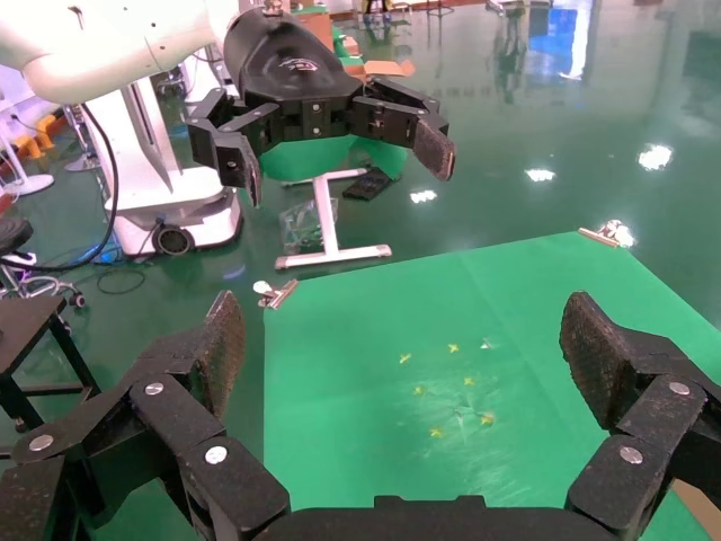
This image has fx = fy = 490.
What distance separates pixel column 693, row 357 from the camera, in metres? The depth is 0.594 m.
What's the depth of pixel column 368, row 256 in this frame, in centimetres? Roughly 214.6 cm.
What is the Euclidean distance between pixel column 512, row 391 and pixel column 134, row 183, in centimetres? Just about 204.8 cm.
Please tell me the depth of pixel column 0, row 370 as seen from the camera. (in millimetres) Close to 1025 mm.
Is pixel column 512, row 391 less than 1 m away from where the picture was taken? Yes.
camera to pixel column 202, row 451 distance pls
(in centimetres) Its depth is about 8.3 cm.
